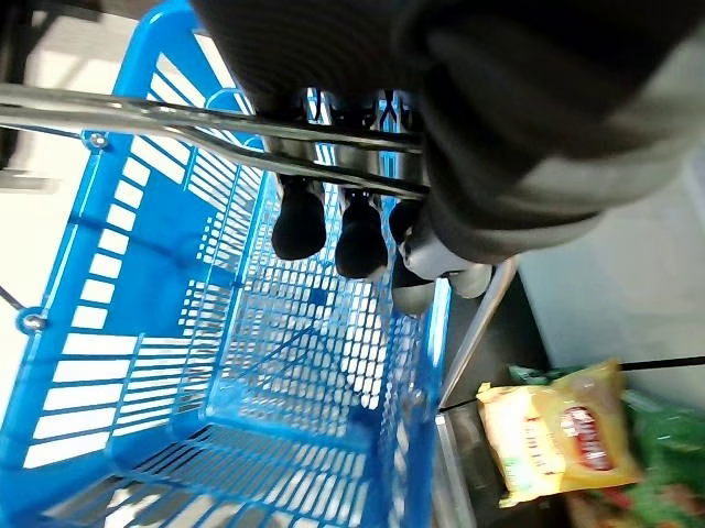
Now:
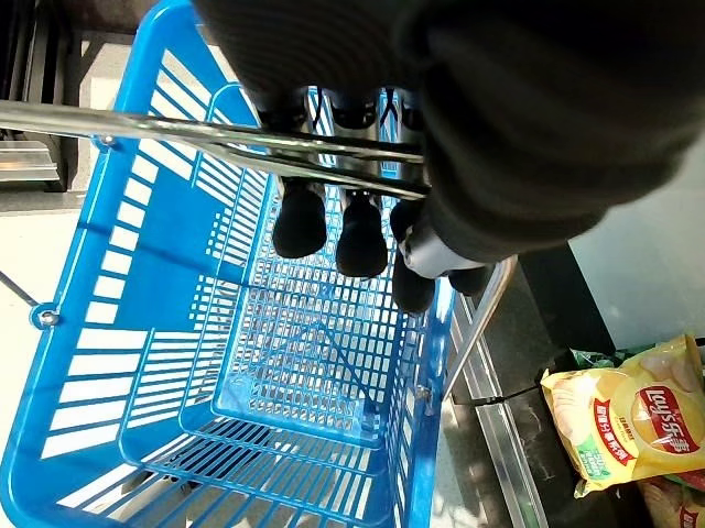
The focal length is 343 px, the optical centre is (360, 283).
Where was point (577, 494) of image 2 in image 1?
[505, 504]
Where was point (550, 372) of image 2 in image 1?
[486, 386]
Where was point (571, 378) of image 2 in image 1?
[505, 394]
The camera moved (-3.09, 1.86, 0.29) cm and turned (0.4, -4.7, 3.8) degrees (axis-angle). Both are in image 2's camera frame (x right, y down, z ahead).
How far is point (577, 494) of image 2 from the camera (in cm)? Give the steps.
Match in image 1: (505, 504)
Lens distortion: small
With the camera's turn undone = (505, 504) rotated by (-0.4, 4.7, -3.8) degrees = (556, 505)
Parallax in x = 556 - 577 = -21 px
Pixels from centre = 556 - 360 = 196 px
Depth = (focal length * move right - pixels from centre * move ahead) / parallax = (343 * (-3.09) - 196 * 0.29) / (-21) = (-1059.87 - 56.84) / (-21) = -1116.71 / (-21) = 53.2 cm
